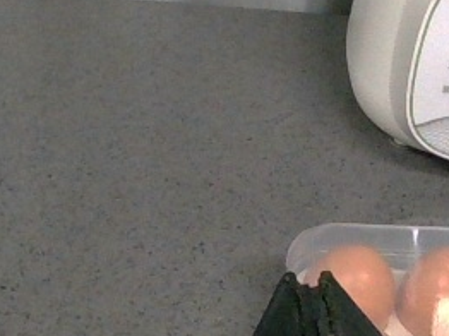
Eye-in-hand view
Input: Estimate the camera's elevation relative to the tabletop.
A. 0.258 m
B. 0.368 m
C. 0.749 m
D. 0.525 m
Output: A
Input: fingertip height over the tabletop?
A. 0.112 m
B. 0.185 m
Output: B
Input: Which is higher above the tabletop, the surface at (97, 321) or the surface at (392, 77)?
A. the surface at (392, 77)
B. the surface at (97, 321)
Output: A
